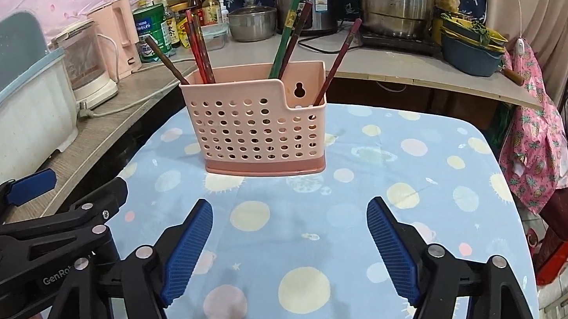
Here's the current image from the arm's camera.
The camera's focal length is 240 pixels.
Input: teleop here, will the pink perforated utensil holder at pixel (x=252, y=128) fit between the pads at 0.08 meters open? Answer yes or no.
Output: No
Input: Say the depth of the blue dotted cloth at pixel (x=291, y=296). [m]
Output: 0.210 meters
